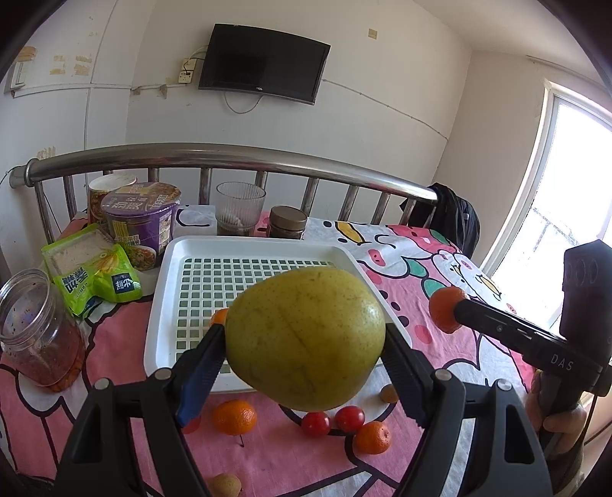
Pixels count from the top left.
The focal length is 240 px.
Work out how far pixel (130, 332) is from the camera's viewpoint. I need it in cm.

21.4 centimetres

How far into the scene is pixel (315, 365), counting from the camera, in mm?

75 millimetres

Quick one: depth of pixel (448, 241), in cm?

77.2 centimetres

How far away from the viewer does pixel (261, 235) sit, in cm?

47.3 centimetres

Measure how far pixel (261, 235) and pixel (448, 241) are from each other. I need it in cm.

71.0 centimetres

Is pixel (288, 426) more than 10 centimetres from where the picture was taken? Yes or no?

yes

